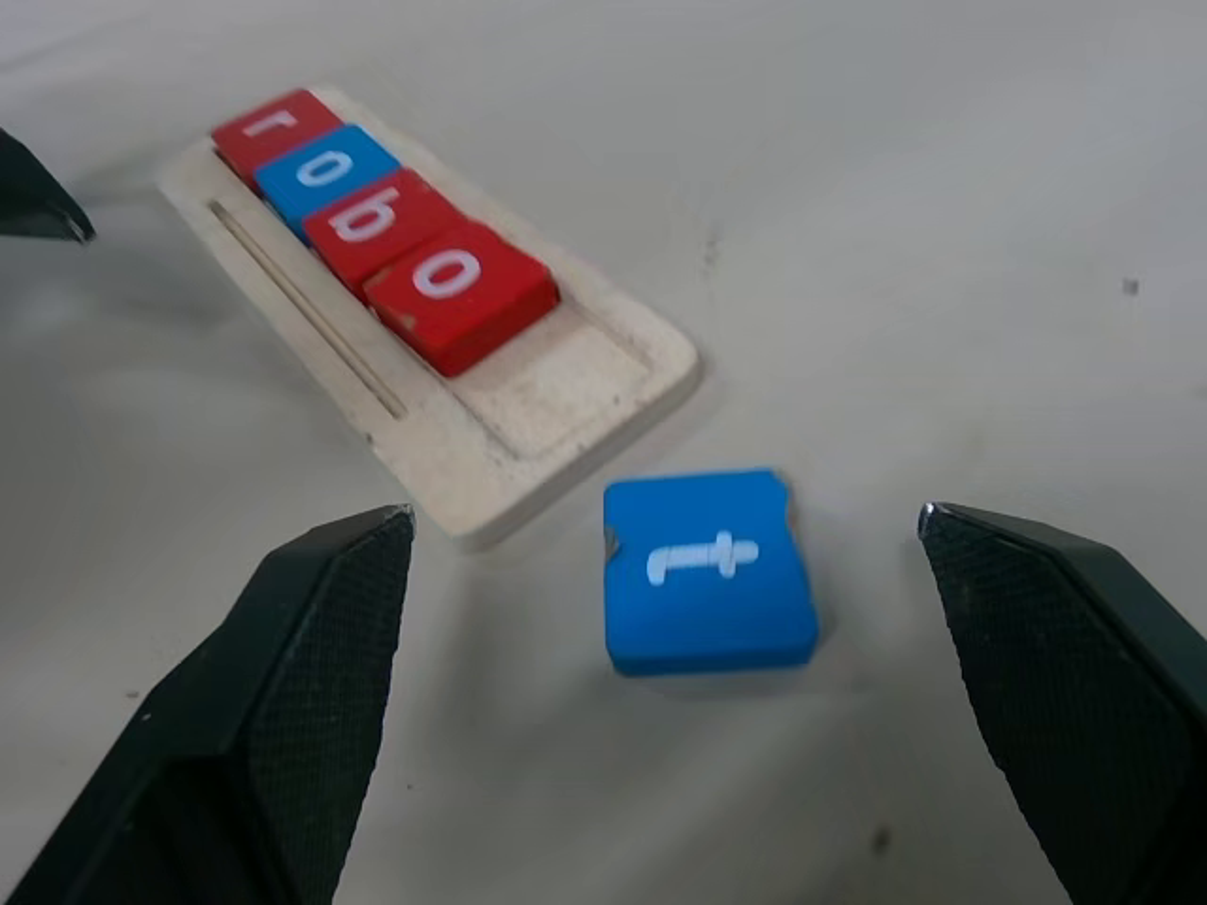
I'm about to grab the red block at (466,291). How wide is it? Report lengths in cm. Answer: It measures about 3.1 cm.
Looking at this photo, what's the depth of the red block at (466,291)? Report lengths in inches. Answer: The red block at (466,291) sits about 6.0 in away.
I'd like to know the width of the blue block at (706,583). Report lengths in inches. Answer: Around 1.1 in across.
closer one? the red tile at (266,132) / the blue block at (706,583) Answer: Should be the blue block.
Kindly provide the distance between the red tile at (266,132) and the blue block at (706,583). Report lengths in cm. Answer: Straight line: 18.1 cm.
